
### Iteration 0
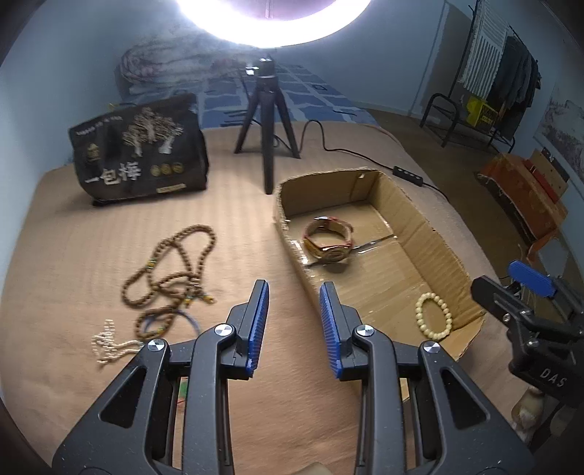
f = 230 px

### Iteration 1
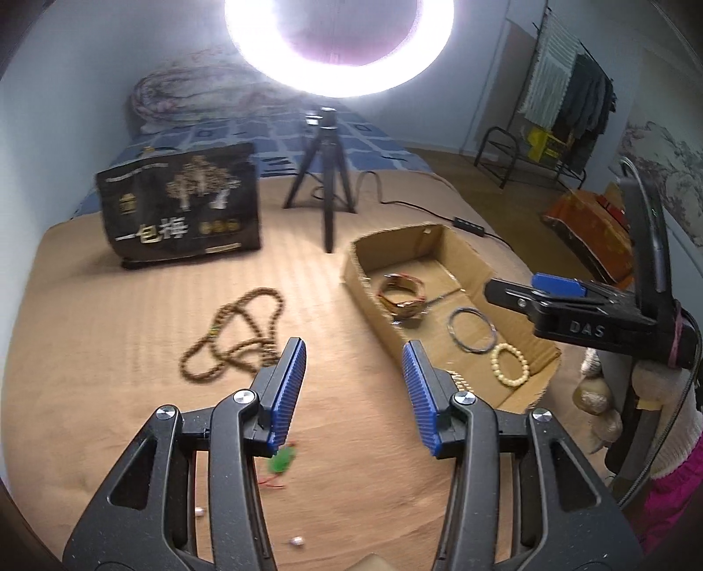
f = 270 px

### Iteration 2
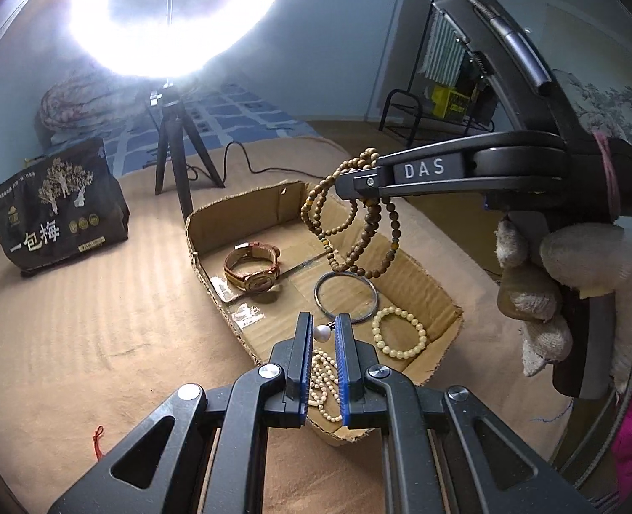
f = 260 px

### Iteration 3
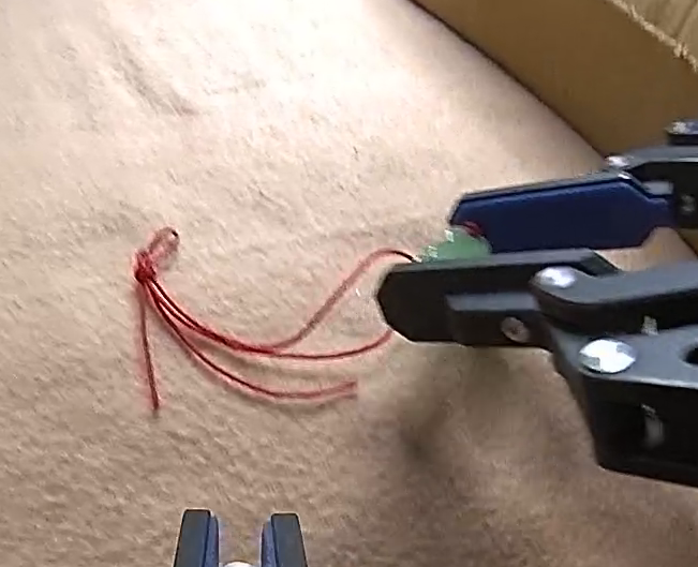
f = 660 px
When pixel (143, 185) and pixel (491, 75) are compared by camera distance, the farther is pixel (491, 75).
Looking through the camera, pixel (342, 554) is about 0.135 m away.
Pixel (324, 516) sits 0.140 m from the camera.
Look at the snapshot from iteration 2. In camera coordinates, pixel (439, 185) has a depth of 0.083 m.
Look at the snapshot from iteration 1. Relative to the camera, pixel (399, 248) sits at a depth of 0.375 m.
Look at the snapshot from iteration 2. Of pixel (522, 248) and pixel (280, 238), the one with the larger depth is pixel (280, 238).
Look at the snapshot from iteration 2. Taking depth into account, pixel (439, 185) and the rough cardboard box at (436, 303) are 0.192 m apart.
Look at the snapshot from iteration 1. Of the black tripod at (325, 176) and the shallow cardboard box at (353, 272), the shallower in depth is the shallow cardboard box.
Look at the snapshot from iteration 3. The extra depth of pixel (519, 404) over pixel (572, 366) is 0.074 m.
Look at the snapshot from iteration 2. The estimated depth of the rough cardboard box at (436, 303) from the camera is 0.241 m.
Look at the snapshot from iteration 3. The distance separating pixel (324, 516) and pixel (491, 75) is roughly 0.213 m.
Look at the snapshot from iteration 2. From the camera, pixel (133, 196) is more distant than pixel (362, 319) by 0.106 m.
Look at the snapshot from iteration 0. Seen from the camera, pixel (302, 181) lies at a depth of 0.277 m.
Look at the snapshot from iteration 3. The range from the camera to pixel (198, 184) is 0.197 m.
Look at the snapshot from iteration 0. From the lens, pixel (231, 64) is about 0.802 m away.
